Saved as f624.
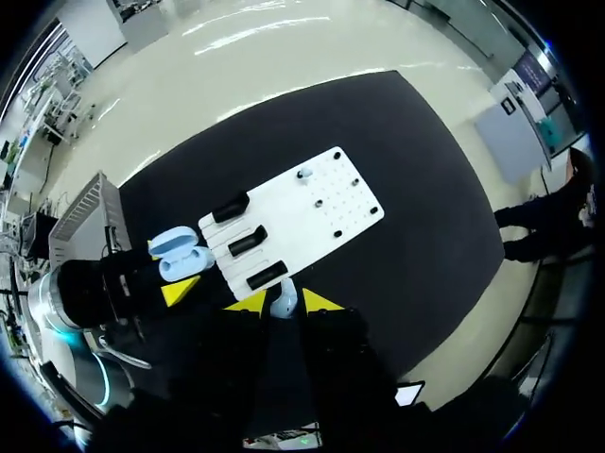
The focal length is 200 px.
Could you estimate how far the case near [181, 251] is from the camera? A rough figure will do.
15 cm

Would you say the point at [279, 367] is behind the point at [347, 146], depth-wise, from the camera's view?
No

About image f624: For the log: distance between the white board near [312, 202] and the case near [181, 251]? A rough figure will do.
23 cm

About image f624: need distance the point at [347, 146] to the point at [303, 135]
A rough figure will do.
9 cm

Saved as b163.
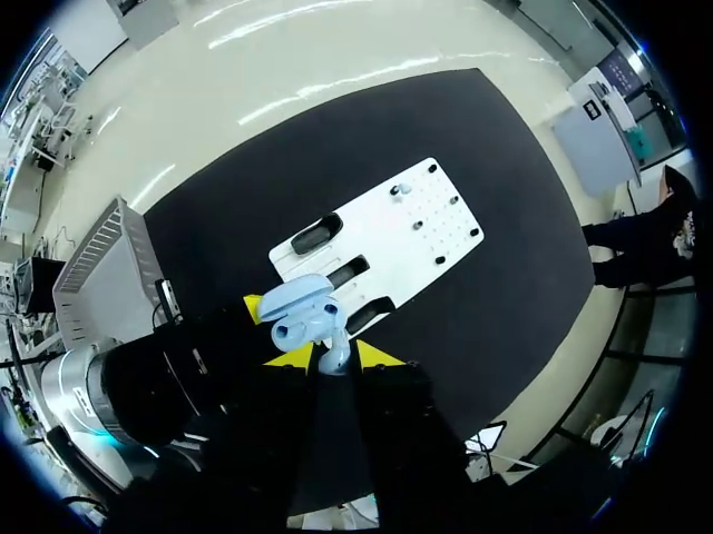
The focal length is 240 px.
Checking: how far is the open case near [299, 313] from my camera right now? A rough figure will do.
14 cm

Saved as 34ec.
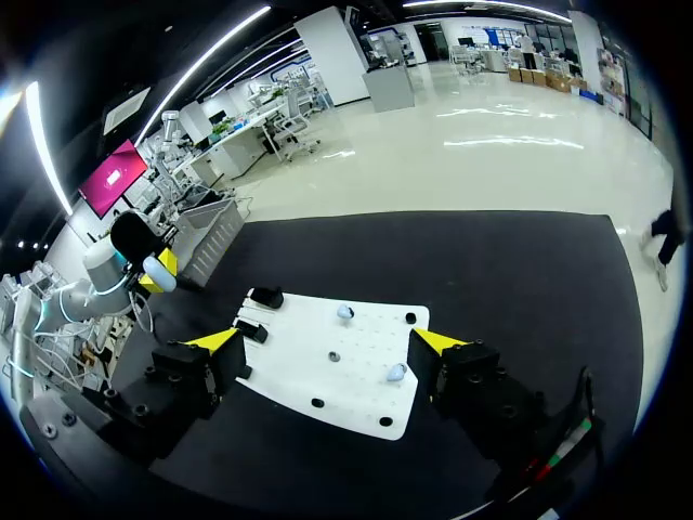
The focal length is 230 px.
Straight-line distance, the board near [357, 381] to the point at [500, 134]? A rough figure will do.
279 cm

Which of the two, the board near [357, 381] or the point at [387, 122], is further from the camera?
The point at [387, 122]

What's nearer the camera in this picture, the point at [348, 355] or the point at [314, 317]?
The point at [348, 355]

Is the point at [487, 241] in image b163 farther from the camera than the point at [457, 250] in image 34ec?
Yes

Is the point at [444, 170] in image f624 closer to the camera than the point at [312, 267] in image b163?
No

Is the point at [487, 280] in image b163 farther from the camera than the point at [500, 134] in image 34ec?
No

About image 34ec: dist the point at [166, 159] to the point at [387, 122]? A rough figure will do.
310 cm

